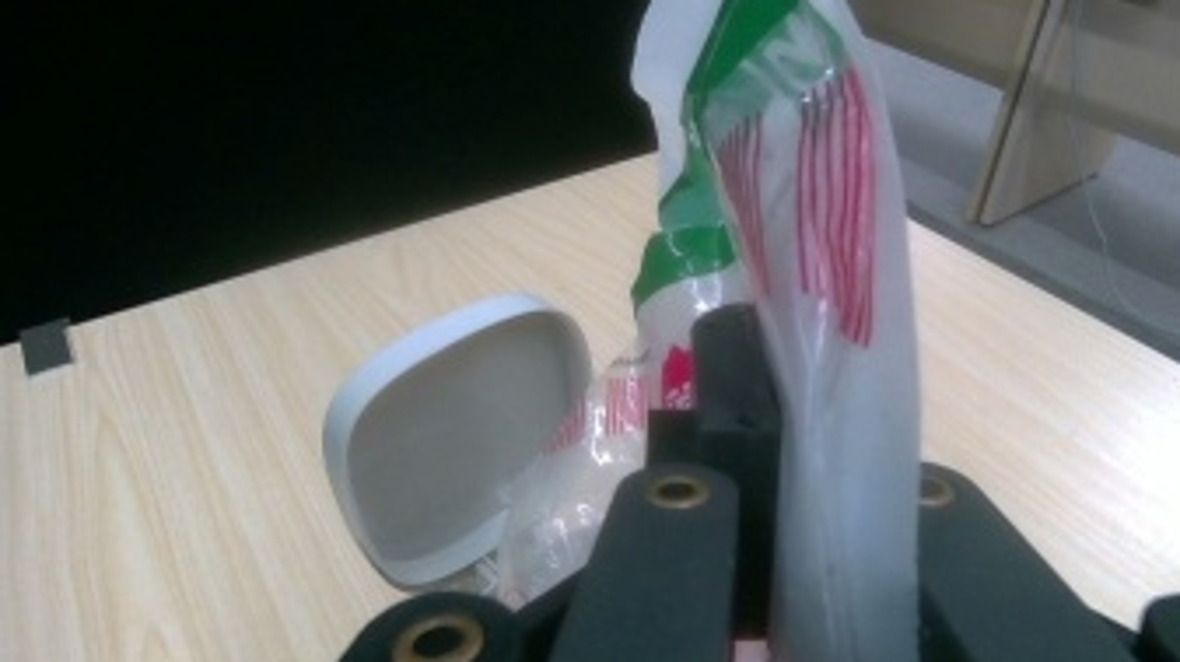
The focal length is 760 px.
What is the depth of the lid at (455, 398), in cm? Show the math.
True size ≈ 7.5 cm
Edge pixels: (367, 551), (517, 294)
Apparent size = sqrt((517 - 367)^2 + (551 - 294)^2) = 298 px
Distance from the camera = focal length * true size / apparent size = 760 * 7.5 / 298 = 19.1 cm
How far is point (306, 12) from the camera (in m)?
0.643
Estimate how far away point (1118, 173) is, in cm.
220.4
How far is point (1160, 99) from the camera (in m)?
1.508
